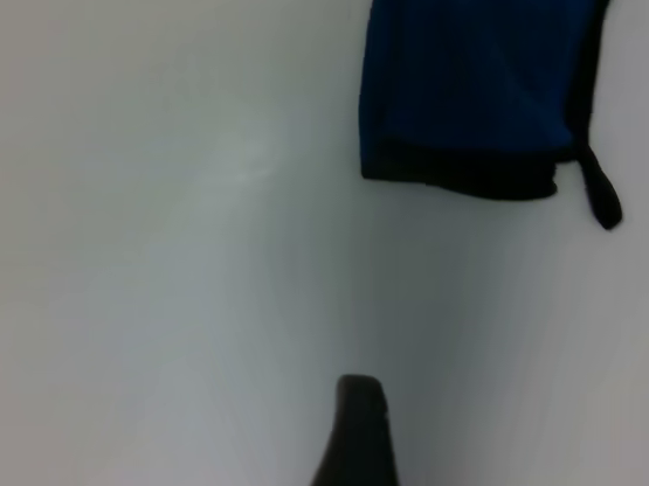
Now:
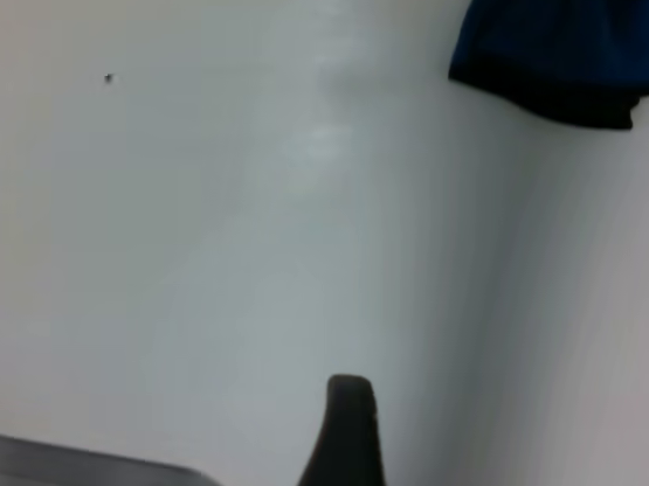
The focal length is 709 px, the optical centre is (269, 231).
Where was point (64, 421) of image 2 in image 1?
out of view
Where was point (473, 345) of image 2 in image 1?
[398, 396]
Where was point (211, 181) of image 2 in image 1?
[102, 198]
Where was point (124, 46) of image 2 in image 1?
[10, 41]
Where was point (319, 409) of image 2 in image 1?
[223, 484]
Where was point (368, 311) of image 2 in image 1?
[281, 356]
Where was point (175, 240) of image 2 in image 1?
[57, 268]
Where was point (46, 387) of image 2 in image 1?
out of view
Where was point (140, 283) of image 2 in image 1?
[11, 323]
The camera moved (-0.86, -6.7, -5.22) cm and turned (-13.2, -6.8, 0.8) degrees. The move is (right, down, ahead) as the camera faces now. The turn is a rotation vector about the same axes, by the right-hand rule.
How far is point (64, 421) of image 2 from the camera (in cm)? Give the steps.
Same point in image 1: out of view, so can't triangulate
Depth by eye: about 45.2 cm
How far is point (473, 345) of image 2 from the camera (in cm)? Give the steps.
Same point in image 1: (398, 396)
Lens distortion: small
Without the rotation = (398, 396) rotated by (13.2, 6.8, -0.8) degrees = (484, 230)
Parallax in y = 230 - 345 = -115 px
Pixels from centre = 230 - 231 = -1 px
Depth = (focal length * move down - pixels from centre * move ahead) / parallax = (709 * (-6.7) - (-1) * (-5.22)) / (-115) = (-4750.3 - 5.22) / (-115) = -4755.52 / (-115) = 41.4 cm
